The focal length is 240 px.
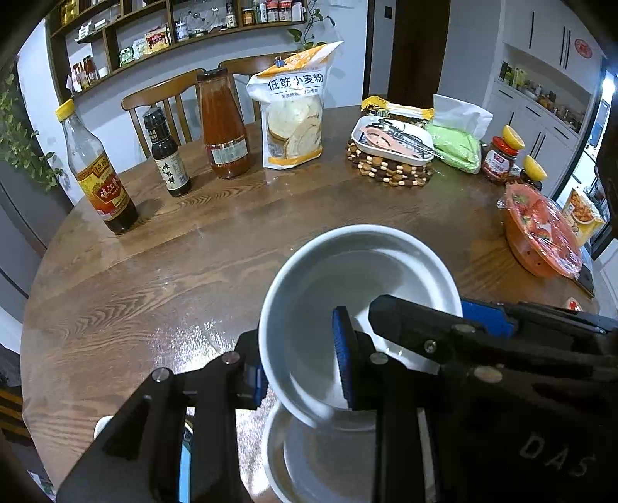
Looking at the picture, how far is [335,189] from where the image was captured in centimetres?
34.8

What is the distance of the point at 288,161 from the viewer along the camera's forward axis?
1.197ft

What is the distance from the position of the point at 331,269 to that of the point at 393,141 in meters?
0.348

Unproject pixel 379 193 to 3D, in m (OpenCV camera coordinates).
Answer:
(0.105, -0.090, 0.342)

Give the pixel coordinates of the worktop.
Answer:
(162,271)

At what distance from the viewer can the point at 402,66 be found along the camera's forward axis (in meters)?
2.284

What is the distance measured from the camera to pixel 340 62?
1.103m

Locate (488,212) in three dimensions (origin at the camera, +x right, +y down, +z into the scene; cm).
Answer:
(31.3, -7.0, 32.4)

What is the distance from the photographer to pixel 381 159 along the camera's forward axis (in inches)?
13.78

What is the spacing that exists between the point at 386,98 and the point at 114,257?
3.816 m

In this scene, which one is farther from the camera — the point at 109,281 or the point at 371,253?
the point at 109,281

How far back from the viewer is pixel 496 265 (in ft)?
0.849

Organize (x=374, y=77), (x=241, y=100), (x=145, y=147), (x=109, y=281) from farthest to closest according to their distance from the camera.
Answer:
(x=374, y=77)
(x=241, y=100)
(x=145, y=147)
(x=109, y=281)

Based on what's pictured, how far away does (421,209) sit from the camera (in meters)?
0.323

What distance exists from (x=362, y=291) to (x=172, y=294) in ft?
0.755

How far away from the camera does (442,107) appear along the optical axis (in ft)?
1.081

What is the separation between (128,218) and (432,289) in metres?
0.417

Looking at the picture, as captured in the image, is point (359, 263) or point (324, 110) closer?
point (359, 263)
